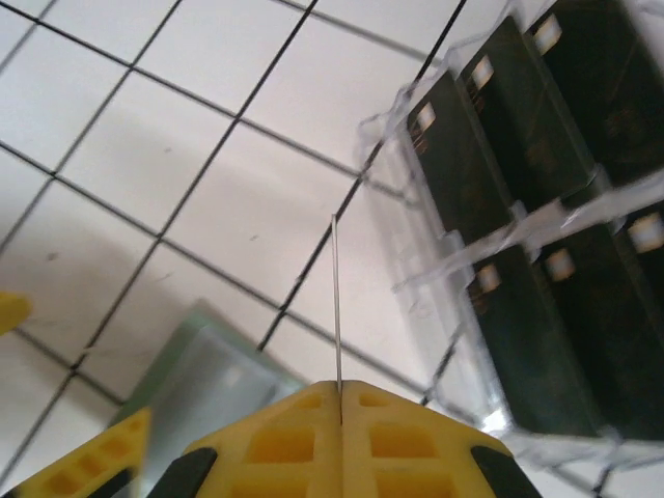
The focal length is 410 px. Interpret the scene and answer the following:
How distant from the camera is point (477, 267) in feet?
0.666

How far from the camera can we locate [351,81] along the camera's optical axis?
0.287 metres

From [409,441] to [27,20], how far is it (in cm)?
43.2

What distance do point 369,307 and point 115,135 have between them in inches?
8.76

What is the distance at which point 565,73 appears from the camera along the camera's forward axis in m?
0.173

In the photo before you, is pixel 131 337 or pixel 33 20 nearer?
pixel 131 337

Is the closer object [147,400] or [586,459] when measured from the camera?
[586,459]

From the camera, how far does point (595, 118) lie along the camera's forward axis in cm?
16.6

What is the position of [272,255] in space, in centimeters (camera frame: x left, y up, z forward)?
(3.8, -0.2, 26.5)

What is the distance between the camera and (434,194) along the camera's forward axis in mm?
226

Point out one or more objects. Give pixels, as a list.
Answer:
- clear rack (540, 213)

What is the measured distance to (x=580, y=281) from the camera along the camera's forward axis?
0.562ft

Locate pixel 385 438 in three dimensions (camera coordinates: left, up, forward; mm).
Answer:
(-9, -32, 71)

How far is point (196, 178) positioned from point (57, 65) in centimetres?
15.9

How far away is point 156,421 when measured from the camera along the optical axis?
0.798 feet

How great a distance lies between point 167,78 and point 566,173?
277 mm

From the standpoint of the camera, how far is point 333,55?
293mm

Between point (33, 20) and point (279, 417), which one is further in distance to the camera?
point (33, 20)
